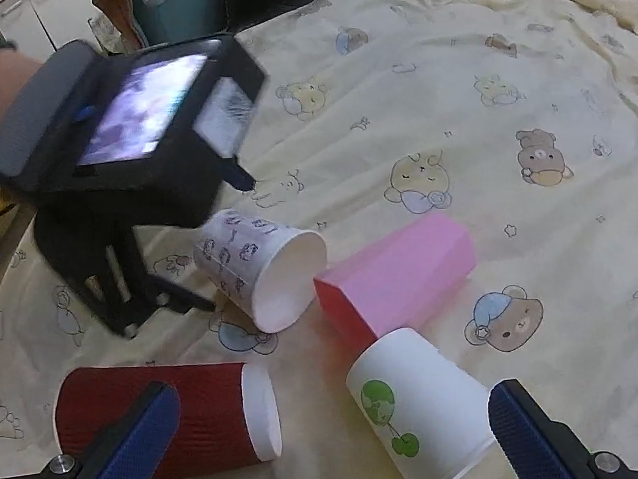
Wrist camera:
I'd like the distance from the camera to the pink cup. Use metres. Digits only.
0.211
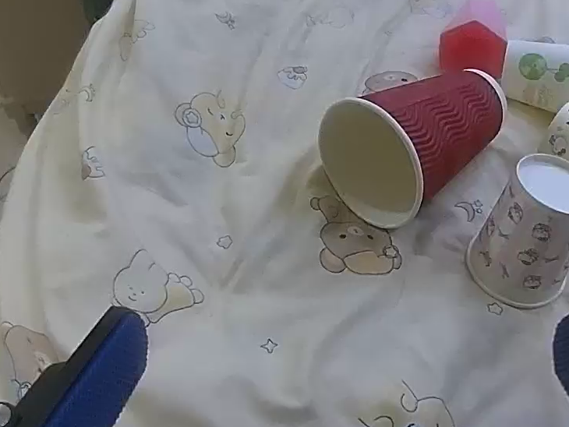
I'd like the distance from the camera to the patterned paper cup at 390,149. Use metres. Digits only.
0.280
